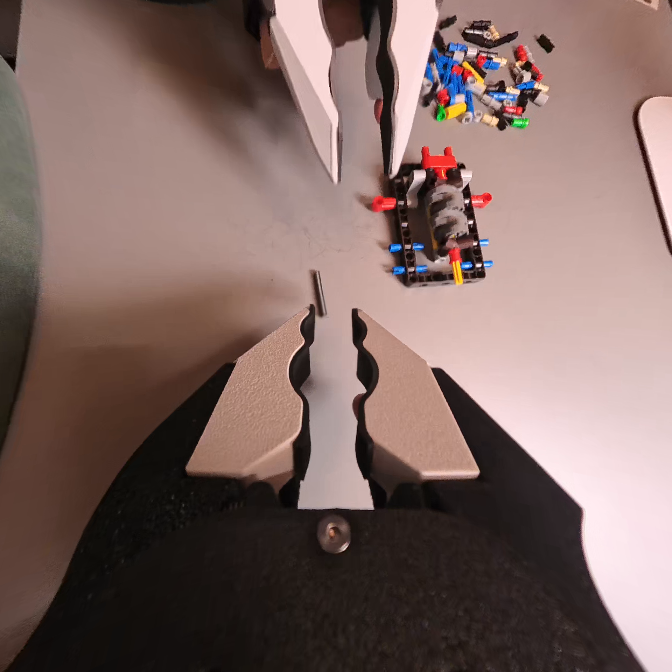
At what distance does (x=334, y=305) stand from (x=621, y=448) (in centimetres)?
21.4

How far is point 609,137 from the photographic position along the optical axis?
0.776 feet

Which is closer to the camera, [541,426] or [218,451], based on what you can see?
[218,451]

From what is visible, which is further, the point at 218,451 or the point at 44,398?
the point at 44,398

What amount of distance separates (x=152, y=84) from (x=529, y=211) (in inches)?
11.42

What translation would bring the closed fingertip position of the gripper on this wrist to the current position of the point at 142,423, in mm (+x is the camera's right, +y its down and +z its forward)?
(-111, 64, 8)

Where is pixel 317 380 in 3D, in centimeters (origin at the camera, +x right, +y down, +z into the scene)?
(-1.1, 2.8, 17.6)

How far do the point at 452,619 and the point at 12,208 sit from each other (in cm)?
25.4

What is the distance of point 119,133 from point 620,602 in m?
0.437

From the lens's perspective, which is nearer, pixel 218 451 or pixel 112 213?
pixel 218 451

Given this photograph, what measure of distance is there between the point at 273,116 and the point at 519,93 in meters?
0.199

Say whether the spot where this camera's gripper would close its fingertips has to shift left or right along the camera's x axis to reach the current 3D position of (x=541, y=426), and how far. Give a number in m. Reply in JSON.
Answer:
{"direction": "right", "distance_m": 0.135}

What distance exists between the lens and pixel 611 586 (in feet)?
0.564

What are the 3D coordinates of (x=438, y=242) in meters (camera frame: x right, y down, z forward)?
(0.065, -0.059, 0.178)

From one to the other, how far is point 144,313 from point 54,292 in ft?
0.174

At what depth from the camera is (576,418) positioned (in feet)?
0.621

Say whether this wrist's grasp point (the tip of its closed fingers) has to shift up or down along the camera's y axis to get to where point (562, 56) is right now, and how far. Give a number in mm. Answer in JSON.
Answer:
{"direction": "up", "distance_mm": 231}

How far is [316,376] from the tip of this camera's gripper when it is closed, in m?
0.048

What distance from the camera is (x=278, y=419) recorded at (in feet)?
0.247

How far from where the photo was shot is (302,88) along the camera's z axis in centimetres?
12.6

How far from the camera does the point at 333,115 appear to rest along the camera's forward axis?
0.129 metres

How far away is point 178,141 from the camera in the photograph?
19.4 centimetres

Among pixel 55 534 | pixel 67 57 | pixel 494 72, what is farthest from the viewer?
pixel 494 72

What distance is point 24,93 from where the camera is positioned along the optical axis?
0.617 ft

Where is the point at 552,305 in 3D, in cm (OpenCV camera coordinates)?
(15.6, -2.2, 20.3)

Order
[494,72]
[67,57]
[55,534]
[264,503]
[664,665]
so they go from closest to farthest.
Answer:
[264,503], [55,534], [664,665], [67,57], [494,72]

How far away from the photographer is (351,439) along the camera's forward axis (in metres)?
0.172
